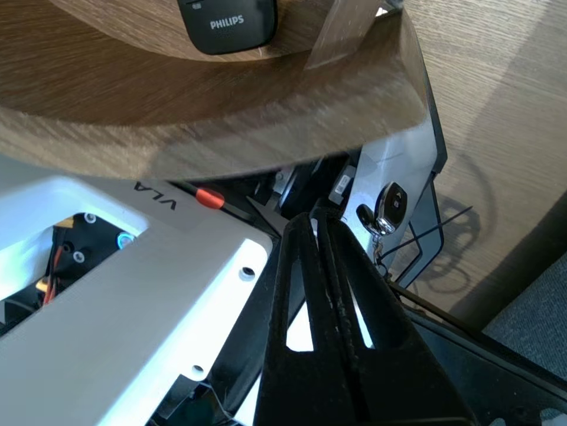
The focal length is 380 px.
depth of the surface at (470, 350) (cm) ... 30.5
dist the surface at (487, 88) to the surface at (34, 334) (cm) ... 71.5
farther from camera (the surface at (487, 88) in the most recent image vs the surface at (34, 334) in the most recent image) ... surface at (487, 88) in the most recent image
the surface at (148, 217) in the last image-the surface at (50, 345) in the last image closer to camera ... surface at (50, 345) in the last image
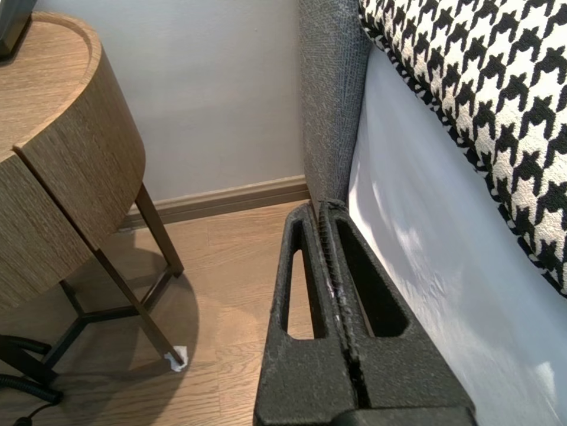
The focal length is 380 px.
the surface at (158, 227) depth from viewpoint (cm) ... 81.8
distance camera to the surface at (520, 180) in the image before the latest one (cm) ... 70.8
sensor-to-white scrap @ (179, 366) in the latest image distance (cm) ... 81.4
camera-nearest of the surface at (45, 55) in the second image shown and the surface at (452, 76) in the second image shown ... surface at (452, 76) in the second image shown
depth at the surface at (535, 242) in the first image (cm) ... 75.1
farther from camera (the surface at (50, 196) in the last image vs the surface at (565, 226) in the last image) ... surface at (50, 196) in the last image
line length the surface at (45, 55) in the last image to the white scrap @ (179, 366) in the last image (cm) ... 65.9
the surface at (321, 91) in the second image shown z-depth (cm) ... 50.4
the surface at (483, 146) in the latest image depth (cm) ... 19.3
